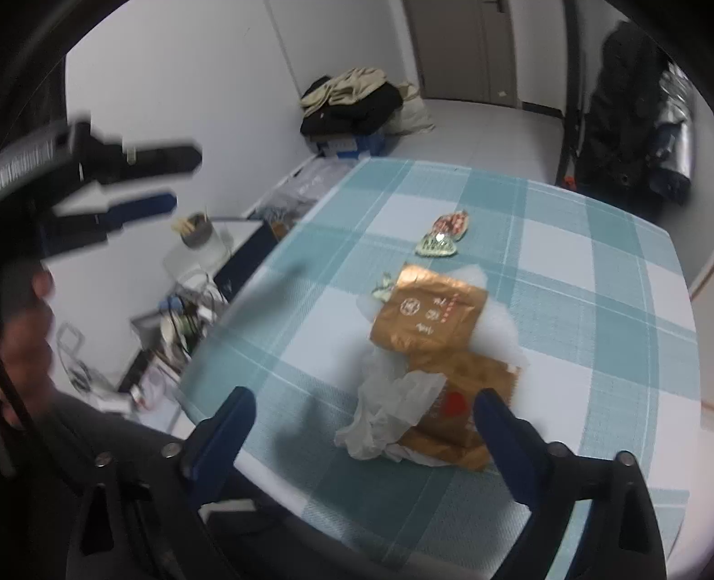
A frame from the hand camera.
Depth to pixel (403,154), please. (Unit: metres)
1.261m from the camera.
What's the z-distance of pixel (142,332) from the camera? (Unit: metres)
About 0.640m from the camera.
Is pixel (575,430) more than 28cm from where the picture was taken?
Nope.
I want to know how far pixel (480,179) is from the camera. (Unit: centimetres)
28.4cm, roughly.
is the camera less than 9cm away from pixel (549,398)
Nope.
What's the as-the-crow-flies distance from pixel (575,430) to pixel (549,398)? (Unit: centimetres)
approx 3.0cm
